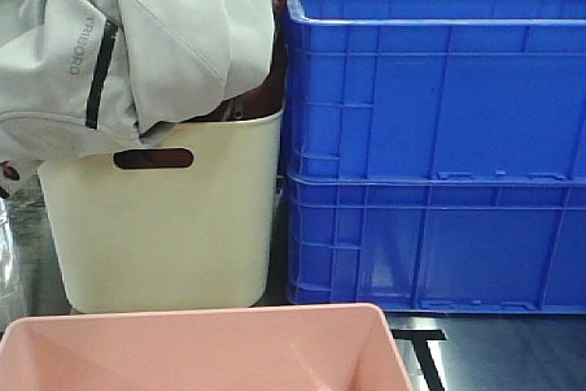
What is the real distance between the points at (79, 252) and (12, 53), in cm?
22.1
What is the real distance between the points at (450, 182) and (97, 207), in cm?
35.4
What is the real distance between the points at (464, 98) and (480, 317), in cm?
25.5
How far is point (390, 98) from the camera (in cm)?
61.1
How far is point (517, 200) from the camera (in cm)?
66.4
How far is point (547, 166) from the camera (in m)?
0.646
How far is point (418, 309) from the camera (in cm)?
71.3
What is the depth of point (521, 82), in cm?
61.2
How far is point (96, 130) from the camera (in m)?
0.507
